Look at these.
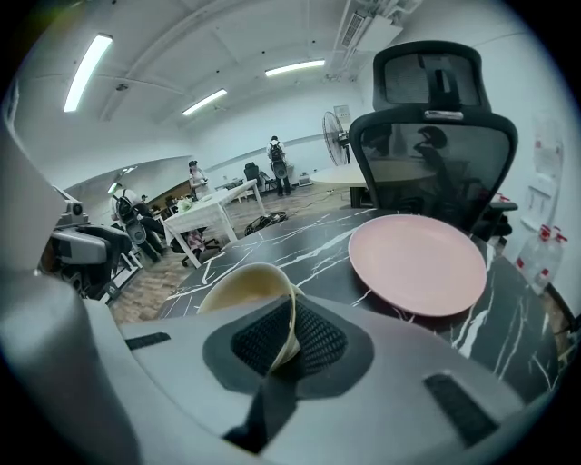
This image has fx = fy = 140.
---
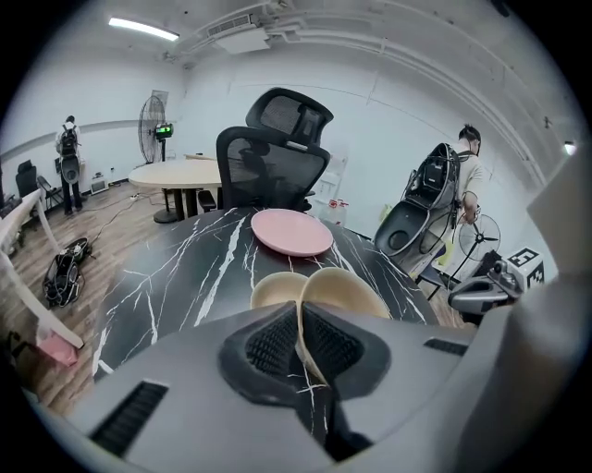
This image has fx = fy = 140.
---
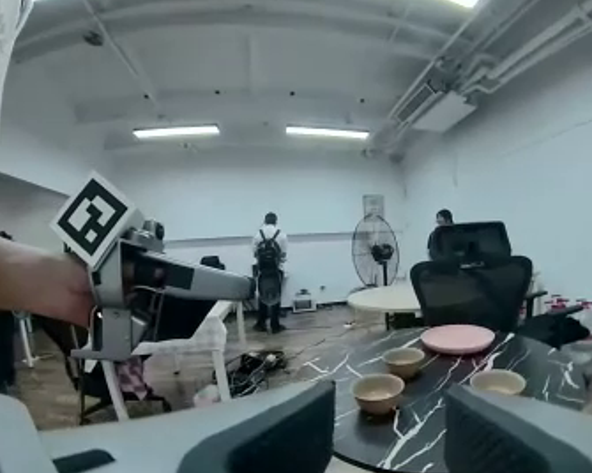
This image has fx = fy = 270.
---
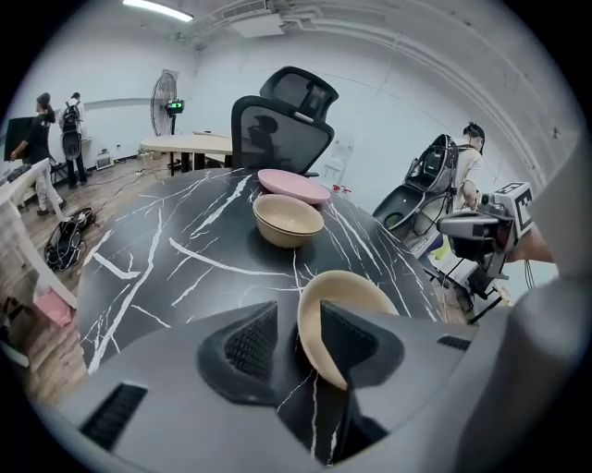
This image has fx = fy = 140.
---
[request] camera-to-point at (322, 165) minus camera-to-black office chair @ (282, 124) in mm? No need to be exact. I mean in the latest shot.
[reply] Around 1433 mm.
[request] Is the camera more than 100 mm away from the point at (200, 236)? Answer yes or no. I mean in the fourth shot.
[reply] Yes.
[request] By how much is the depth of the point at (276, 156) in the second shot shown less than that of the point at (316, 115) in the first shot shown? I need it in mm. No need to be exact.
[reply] 2782 mm.
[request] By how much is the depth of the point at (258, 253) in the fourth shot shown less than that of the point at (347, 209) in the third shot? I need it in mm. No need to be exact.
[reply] 4999 mm.
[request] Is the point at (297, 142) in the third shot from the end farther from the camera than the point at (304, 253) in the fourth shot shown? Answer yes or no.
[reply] Yes.
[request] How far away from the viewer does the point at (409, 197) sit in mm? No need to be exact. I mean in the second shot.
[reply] Around 824 mm.
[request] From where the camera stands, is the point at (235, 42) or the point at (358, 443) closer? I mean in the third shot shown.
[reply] The point at (358, 443).
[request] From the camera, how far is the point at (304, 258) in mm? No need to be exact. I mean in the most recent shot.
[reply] Around 224 mm.
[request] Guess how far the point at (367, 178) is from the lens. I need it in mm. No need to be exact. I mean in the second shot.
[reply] Around 1850 mm.
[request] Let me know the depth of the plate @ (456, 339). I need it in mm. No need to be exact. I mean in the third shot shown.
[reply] Around 749 mm.
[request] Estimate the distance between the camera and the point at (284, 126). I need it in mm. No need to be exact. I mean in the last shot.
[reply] Around 492 mm.
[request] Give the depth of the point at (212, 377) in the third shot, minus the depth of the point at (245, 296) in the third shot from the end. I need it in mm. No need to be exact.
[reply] 2111 mm.
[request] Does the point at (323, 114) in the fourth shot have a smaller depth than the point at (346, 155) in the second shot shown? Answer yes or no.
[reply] Yes.
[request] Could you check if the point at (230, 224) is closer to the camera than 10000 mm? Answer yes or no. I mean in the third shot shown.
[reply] Yes.
